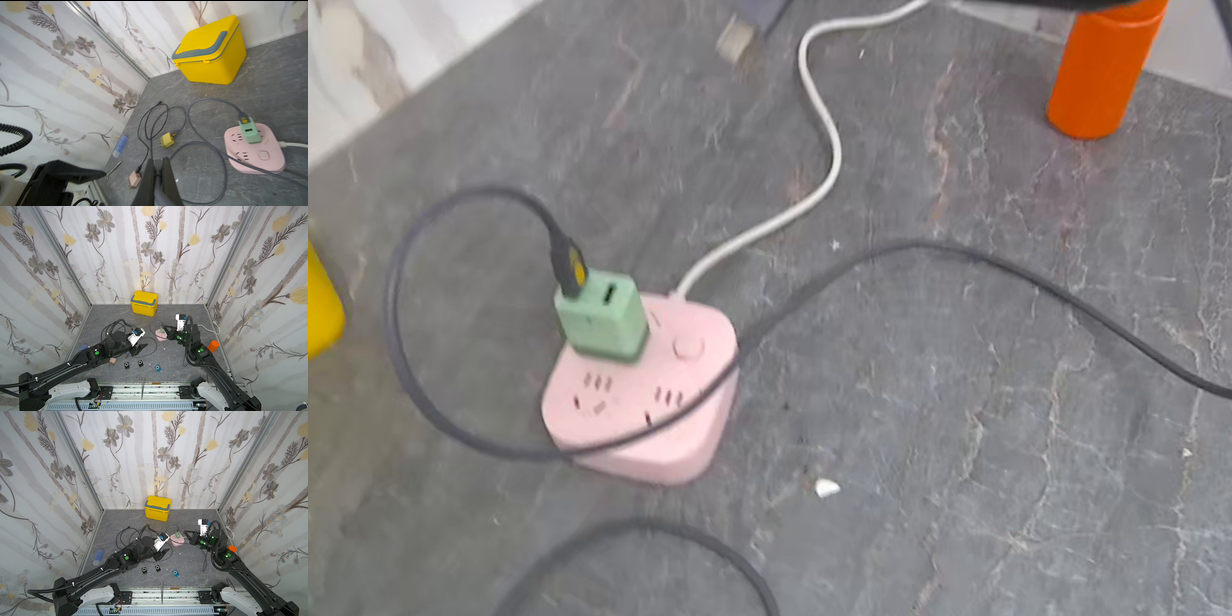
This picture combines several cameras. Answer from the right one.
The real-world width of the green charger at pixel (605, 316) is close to 5.1 cm.
